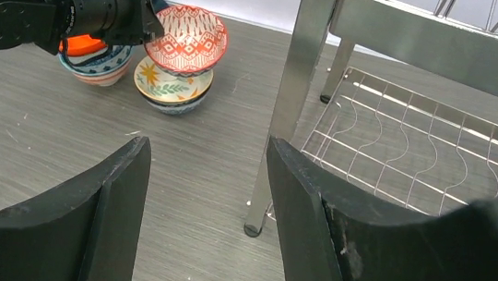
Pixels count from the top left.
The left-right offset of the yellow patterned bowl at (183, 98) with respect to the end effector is 1.7 inches to the left.
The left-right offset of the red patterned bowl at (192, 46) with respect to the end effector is 1.1 inches to the left.
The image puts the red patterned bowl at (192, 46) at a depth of 21.0 inches.
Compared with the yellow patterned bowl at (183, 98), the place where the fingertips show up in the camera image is lower.
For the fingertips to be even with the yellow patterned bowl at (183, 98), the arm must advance 11.5 inches.
